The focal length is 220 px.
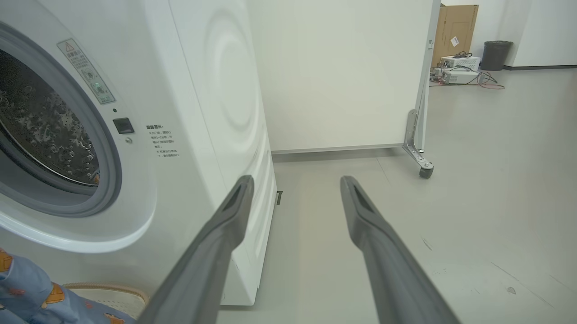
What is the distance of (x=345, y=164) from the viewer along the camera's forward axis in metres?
1.060

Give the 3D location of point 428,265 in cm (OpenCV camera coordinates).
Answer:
(35.8, 21.9, 55.6)

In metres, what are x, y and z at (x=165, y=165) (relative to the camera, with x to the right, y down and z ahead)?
(-0.163, -0.019, 0.298)

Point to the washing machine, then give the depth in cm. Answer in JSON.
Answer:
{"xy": [207, 113], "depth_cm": 32.5}

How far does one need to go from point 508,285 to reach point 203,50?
2.563 feet

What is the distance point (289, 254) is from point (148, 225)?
39.3 centimetres

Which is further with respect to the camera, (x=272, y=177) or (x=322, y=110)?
(x=322, y=110)

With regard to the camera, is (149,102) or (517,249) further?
(517,249)

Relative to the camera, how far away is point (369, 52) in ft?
2.684

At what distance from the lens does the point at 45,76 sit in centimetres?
26.3

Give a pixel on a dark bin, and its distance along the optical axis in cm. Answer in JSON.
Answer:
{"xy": [495, 54], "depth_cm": 279.1}

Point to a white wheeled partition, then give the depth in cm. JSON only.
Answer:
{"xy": [416, 154], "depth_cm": 93.8}

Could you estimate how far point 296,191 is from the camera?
915 millimetres

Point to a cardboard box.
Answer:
[455, 27]

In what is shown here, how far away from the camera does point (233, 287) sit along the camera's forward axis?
0.448 metres

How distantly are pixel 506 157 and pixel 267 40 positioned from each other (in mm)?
1124

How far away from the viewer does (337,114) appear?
0.945m

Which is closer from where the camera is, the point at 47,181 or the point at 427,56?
the point at 47,181

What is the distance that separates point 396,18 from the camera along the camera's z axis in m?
0.757

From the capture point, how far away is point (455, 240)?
614mm

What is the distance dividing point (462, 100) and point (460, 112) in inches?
14.51
